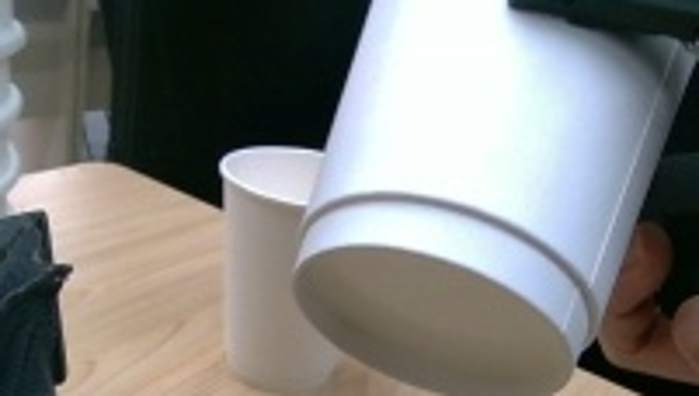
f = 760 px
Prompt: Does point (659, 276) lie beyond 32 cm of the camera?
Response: No.

